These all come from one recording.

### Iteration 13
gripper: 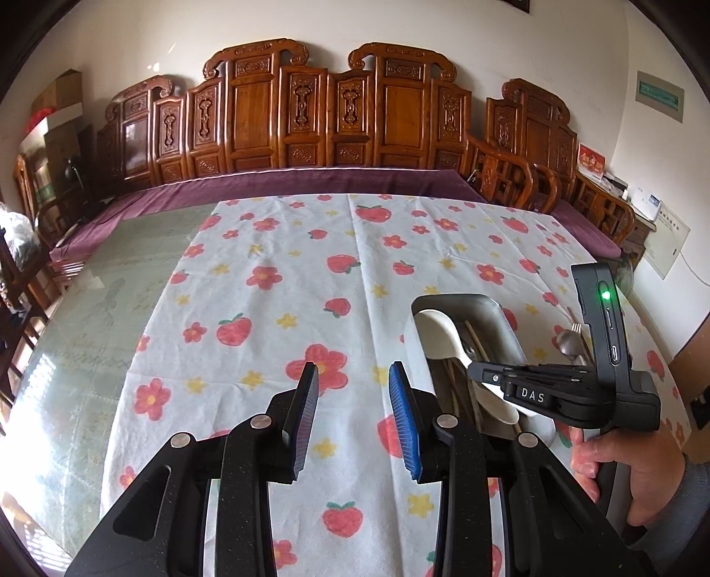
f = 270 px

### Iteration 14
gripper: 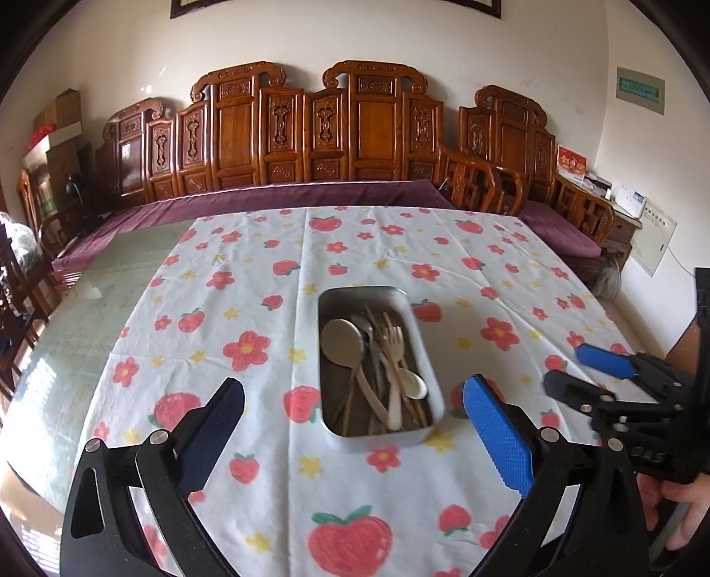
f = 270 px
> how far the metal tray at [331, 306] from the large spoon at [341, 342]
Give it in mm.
That's roughly 62 mm.
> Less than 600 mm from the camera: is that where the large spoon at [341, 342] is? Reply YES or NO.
YES
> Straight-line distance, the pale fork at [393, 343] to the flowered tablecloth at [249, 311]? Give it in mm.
Roughly 231 mm.
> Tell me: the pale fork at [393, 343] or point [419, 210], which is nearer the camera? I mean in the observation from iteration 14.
The pale fork at [393, 343] is nearer the lens.
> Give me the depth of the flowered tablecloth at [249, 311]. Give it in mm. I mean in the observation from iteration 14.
About 414 mm from the camera.
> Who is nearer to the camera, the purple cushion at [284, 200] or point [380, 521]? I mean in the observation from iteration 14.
Point [380, 521] sits closer.
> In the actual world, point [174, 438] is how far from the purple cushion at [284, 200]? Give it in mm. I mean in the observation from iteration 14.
Around 1103 mm.
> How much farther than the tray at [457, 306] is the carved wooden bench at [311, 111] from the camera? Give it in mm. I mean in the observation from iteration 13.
by 680 mm
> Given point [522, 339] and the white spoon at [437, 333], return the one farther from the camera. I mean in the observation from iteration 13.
It's point [522, 339].
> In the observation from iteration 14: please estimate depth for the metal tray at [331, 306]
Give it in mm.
It's roughly 383 mm from the lens.
